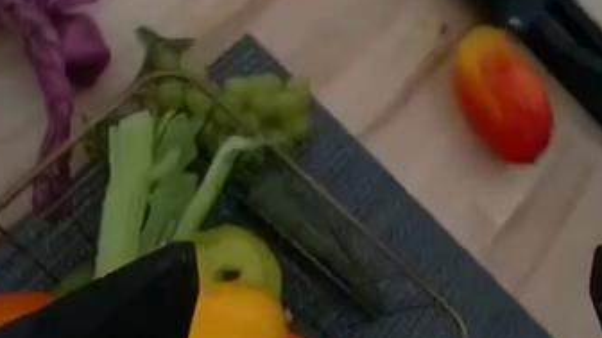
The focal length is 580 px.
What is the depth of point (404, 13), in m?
0.51
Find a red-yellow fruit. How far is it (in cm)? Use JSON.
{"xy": [502, 93], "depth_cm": 46.5}
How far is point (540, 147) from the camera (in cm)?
47.5
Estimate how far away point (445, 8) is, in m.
0.53
